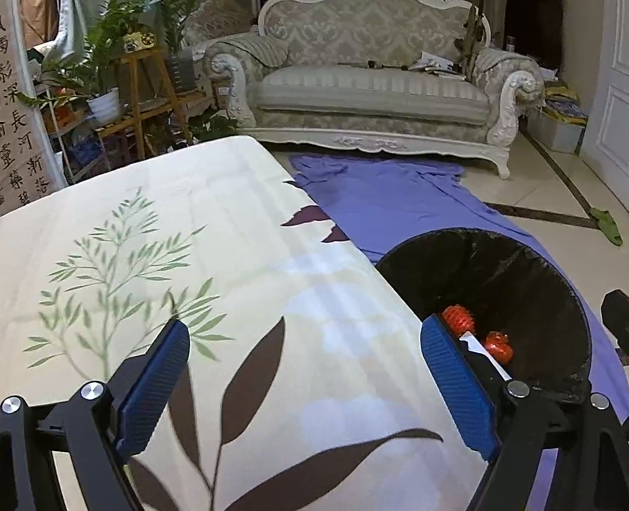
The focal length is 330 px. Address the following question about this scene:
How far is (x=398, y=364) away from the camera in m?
0.188

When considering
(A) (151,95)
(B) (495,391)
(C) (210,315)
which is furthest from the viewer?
(A) (151,95)

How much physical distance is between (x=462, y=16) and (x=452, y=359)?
243.8 cm

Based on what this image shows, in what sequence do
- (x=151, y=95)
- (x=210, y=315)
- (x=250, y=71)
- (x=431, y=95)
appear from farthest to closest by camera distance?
1. (x=250, y=71)
2. (x=431, y=95)
3. (x=151, y=95)
4. (x=210, y=315)

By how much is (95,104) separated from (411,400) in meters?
1.496

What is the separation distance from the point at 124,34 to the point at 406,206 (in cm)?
151.0

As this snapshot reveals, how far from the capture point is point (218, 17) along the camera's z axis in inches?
109.81

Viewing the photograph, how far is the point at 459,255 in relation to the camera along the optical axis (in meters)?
0.402

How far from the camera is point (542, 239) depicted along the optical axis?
1216 mm

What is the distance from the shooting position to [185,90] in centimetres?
131.7

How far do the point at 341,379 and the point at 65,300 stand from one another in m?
0.243

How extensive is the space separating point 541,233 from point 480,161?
64.8 cm

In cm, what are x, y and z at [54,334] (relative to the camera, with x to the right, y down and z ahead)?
(-21.2, 6.9, 19.8)

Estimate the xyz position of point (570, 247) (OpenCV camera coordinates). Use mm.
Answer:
(1191, -14, 1165)

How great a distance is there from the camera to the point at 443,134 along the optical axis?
155.2 cm

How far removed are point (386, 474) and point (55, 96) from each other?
170.2 centimetres

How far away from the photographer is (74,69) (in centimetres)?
93.5

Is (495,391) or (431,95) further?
(431,95)

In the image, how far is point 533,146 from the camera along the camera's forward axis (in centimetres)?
204.3

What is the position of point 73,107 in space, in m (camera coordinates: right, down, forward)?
(-1.141, -0.683, 1.107)

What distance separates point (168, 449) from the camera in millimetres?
147

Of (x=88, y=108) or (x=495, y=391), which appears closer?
(x=495, y=391)
